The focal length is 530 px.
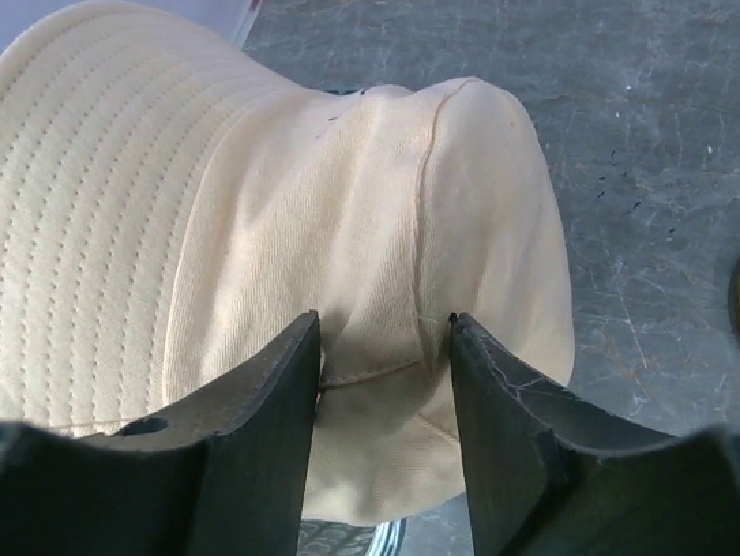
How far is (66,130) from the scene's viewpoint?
15.1 cm

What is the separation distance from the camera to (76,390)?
150mm

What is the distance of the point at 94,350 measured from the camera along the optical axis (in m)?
0.150

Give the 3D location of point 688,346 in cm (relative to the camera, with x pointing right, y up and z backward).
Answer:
(23.0, -5.0, -37.4)

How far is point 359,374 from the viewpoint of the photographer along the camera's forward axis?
0.467 feet

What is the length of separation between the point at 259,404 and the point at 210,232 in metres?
0.083

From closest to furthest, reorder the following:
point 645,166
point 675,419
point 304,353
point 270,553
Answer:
point 270,553 → point 304,353 → point 675,419 → point 645,166

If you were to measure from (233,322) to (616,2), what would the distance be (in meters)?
0.442

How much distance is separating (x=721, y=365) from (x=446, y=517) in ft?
0.770

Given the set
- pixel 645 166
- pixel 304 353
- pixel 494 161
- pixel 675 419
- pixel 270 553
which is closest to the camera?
pixel 270 553

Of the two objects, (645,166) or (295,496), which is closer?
(295,496)

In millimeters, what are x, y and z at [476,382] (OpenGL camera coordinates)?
(19, -19, -96)

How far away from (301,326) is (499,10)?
442 mm

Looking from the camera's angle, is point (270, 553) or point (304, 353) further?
point (304, 353)

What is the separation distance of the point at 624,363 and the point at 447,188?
0.314 m

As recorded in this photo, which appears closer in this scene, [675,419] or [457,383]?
[457,383]

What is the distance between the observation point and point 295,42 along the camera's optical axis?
0.553 metres

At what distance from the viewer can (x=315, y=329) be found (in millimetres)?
133

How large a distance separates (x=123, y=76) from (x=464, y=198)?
0.108 m

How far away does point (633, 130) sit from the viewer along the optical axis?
410mm

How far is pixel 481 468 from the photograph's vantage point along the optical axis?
0.089m

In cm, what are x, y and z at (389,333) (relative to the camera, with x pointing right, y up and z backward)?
(0.5, -1.4, -13.9)

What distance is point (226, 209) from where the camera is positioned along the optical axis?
0.159 meters
